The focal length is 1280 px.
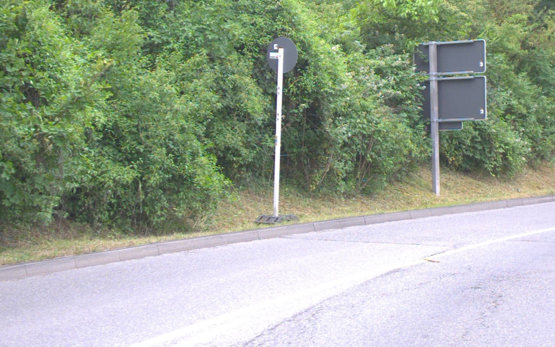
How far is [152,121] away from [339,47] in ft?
22.2

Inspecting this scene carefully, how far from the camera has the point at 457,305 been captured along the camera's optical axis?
12.1 metres

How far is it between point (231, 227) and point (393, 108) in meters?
7.90

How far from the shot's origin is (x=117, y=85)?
15484 millimetres

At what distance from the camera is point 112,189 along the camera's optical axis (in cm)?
1821

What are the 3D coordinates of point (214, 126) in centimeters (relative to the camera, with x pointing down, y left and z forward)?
(-78, 106, 2123)

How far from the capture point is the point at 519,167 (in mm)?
34086

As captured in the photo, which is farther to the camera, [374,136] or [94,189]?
[374,136]

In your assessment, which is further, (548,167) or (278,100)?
(548,167)

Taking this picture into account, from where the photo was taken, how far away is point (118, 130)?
18.4 m

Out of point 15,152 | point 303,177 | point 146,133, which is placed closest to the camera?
point 15,152

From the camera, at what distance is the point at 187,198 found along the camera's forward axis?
1896 cm

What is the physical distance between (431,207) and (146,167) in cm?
865

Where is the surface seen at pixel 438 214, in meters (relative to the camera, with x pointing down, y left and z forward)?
(0.80, -3.15, 24.95)

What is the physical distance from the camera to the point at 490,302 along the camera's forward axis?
41.0ft

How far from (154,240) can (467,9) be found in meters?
16.2

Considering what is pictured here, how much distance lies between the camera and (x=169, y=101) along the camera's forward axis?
18.1 m

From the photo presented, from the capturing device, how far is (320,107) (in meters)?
26.1

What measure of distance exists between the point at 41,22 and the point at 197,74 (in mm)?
4035

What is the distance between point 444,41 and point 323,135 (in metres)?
5.80

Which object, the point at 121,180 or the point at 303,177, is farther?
the point at 303,177

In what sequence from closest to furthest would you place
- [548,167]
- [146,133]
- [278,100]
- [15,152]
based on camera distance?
[15,152], [146,133], [278,100], [548,167]

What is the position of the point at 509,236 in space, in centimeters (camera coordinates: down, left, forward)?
(98, -367, 2018)
